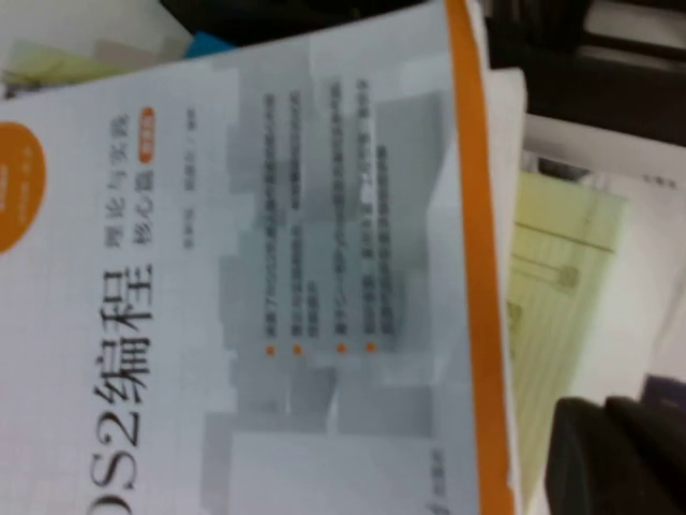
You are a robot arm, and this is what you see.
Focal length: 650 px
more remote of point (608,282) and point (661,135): point (661,135)
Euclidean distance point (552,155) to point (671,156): 4cm
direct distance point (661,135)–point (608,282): 9cm
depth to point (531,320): 19cm
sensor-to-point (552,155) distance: 26cm
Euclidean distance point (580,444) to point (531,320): 10cm
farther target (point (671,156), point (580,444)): point (671,156)
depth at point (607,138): 25cm
